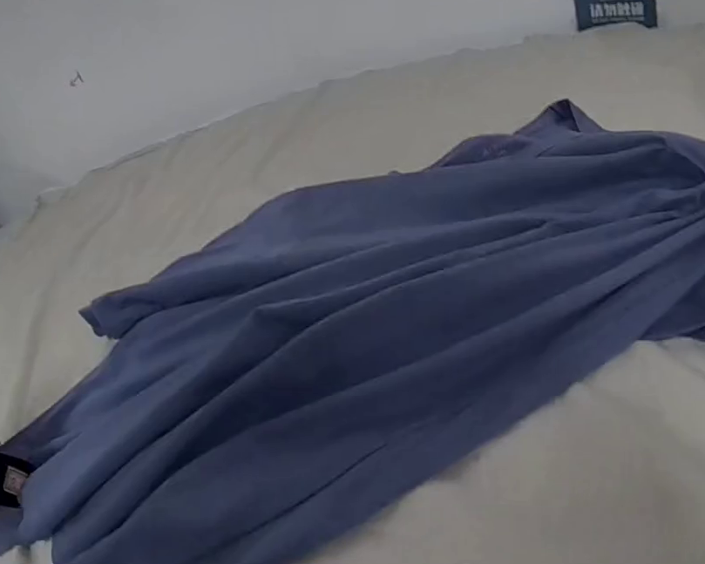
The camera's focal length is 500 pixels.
In camera coordinates, point (301, 424) has a depth of 229 mm.
Out of point (404, 214) and point (448, 472), closest to the camera is point (448, 472).
Of the pair point (683, 559) and point (486, 524), the one farther out is point (486, 524).
As the crow flies, point (486, 524) to point (448, 472) is 30 mm.
